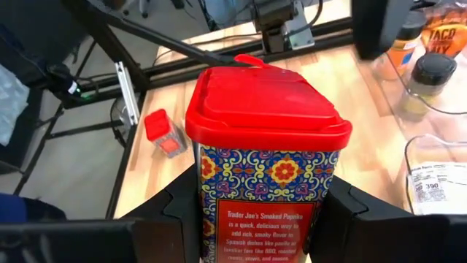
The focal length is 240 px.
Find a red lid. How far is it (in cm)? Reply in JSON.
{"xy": [258, 109], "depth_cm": 6.0}
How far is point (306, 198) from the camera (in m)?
0.07
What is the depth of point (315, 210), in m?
0.07
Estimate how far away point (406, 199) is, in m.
0.32
